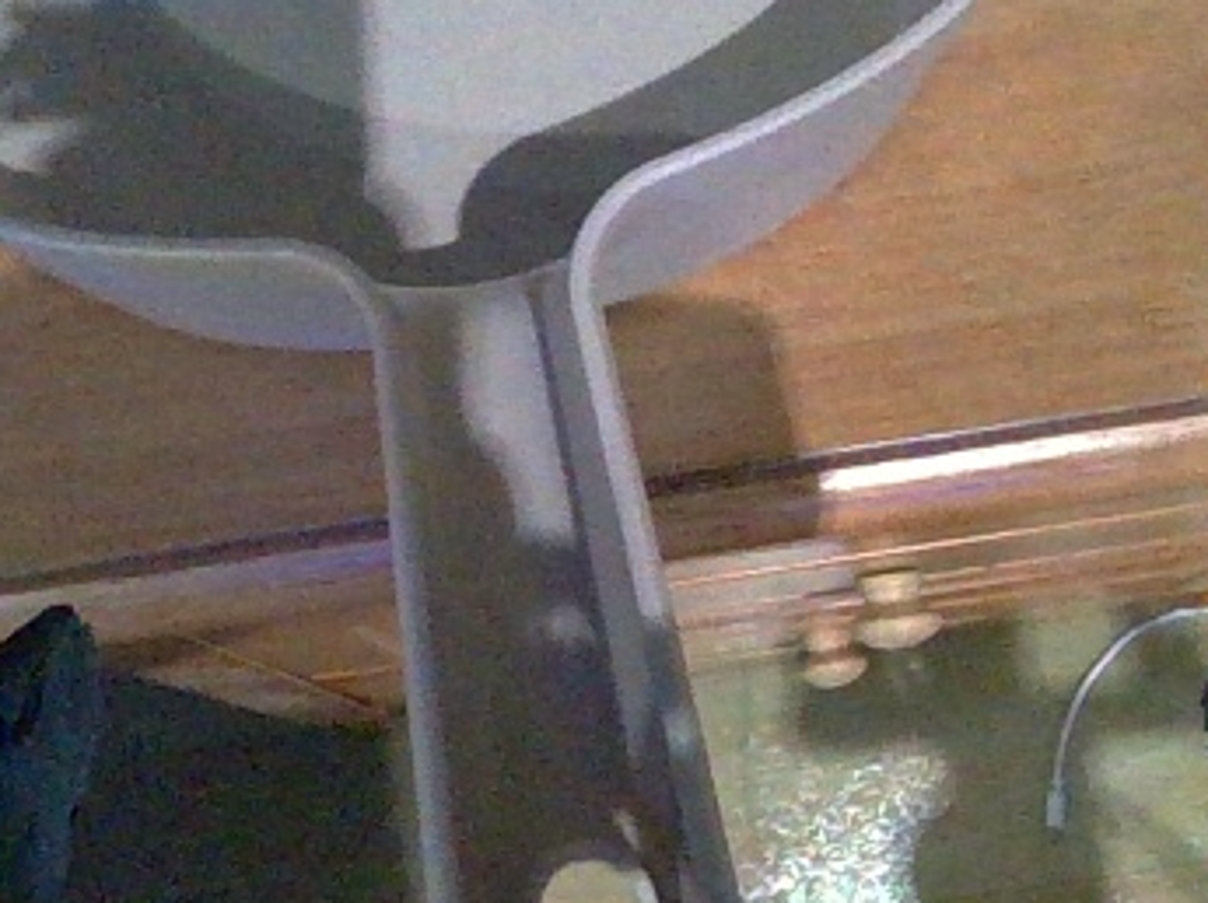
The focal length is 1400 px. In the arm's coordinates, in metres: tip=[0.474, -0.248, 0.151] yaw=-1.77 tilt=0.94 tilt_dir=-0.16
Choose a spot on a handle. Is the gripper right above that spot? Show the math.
Handle: pixel (530, 670)
Going straight down, the gripper lands at: (624, 778)
Error right in the image ≈ -0.011 m
Error up in the image ≈ 0.014 m
Image right, in the arm's axes = (cos(yaw), sin(yaw)) = (cos(-1.77), sin(-1.77)) = (-0.198, -0.980)
Image up, in the arm's axes = (-sin(yaw), cos(yaw)) = (0.980, -0.198)
Move = error right · image right + error up · image up = -0.011 · (-0.198, -0.980) + 0.014 · (0.980, -0.198) = (0.016, 0.008) m
Goal = tip + move = (0.474, -0.248) + (0.016, 0.008) = (0.490, -0.240) m
Distance to move = √(0.016² + 0.008²) = 0.018 m
Lined up (within 0.02 m)? 0.018 < 0.02, so yes
